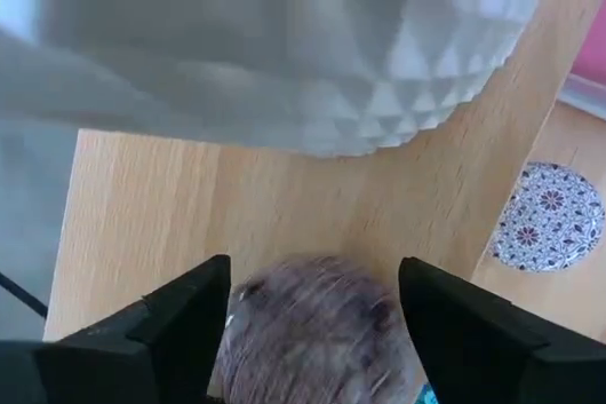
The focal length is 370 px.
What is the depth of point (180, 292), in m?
0.08
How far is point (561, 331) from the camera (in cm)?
6.2
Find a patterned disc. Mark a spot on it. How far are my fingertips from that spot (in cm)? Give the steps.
Where the fingertips would meet: pixel (317, 275), depth ≈ 11.0 cm
Patterned disc: pixel (549, 215), depth ≈ 21.7 cm
Forward = object depth − fingertip depth = 21.7 − 11.0 = 10.7 cm
Right of the fingertips ≈ 14.7 cm
Down from the fingertips ≈ -1.6 cm
Distance = √(forward² + right² + down²) = √(10.7² + 14.7² + (-1.6)²) = 18.3 cm
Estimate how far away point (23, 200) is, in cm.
150.1
